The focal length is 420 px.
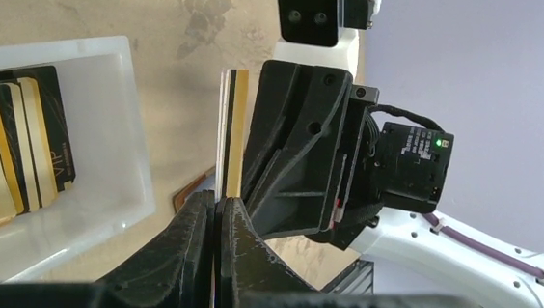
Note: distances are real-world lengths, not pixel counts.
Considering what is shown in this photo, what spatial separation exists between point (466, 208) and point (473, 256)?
1.681 feet

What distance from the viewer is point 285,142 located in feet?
0.783

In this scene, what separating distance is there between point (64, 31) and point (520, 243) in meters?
0.844

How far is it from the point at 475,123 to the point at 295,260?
0.458 m

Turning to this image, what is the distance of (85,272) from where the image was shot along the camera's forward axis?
0.327 m

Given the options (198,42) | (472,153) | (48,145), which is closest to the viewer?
(48,145)

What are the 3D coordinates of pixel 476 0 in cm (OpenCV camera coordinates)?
(39.5, -29.8, 81.6)

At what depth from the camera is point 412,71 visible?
885mm

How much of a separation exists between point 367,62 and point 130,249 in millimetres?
716

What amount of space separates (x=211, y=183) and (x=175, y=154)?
55mm

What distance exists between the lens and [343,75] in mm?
253

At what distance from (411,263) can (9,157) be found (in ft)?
1.099

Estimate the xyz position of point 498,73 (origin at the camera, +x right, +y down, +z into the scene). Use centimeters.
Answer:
(42.6, -15.2, 80.7)

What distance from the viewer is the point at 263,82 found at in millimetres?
263

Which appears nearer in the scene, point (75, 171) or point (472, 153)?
point (75, 171)

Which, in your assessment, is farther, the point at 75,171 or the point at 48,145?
the point at 75,171

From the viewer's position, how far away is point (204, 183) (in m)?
0.439

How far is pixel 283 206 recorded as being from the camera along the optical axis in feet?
0.786

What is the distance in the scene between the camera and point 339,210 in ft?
0.887

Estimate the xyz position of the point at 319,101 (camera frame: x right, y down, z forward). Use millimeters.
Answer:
(28, -31, 249)

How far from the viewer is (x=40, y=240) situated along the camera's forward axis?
0.792 feet

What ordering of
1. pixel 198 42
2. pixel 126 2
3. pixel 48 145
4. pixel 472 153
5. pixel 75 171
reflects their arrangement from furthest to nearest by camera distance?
1. pixel 472 153
2. pixel 198 42
3. pixel 126 2
4. pixel 75 171
5. pixel 48 145

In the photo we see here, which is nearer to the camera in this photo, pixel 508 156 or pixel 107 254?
pixel 107 254
